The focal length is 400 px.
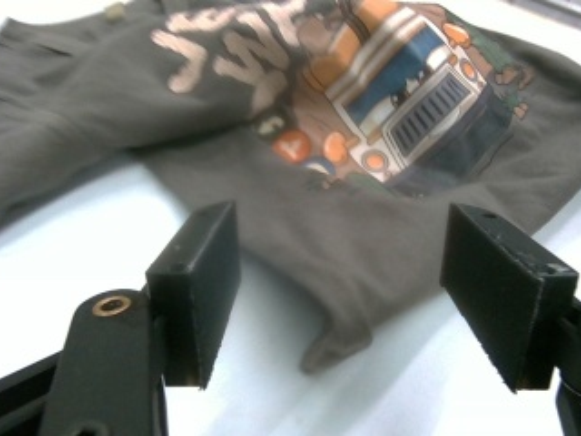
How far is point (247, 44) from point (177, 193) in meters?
0.092

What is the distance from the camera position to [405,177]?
21.2cm

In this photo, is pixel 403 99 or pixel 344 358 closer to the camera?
pixel 344 358

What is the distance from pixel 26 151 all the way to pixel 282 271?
0.134 metres

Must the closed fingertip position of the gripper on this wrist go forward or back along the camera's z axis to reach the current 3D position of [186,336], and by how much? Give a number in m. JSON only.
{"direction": "back", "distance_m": 0.038}

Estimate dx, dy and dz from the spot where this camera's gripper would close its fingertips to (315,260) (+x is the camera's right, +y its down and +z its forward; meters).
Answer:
(-0.003, 0.010, 0.054)

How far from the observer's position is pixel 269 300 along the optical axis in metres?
0.162

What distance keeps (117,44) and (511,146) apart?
22.6cm

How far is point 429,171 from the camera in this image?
0.214m

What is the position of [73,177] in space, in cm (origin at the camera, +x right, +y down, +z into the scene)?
(-10.7, -2.0, 19.7)

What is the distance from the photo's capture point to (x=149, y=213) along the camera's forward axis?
0.187m

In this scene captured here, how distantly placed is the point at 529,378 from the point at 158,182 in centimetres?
17.5

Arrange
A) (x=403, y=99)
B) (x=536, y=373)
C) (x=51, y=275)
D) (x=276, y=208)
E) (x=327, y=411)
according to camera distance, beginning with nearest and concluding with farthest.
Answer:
(x=536, y=373)
(x=327, y=411)
(x=51, y=275)
(x=276, y=208)
(x=403, y=99)

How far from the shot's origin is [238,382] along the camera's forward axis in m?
0.141

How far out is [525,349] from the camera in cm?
7.3

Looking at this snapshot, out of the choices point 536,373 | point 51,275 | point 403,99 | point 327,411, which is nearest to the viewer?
point 536,373

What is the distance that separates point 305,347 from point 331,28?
17.4 centimetres

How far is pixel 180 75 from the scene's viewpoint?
0.212 meters

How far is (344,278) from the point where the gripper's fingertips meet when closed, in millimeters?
50

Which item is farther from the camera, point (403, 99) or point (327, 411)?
point (403, 99)

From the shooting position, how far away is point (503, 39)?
0.255 m

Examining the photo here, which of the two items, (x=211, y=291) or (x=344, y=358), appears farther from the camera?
(x=344, y=358)

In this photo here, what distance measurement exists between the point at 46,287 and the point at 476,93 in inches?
9.25

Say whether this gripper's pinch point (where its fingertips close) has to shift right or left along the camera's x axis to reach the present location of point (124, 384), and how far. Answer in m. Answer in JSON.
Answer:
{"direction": "left", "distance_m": 0.036}

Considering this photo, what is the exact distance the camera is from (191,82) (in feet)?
0.696

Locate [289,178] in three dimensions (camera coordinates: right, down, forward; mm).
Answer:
(0, -20, 204)

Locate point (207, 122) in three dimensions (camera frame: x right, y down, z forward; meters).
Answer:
(-0.045, -0.052, 0.217)
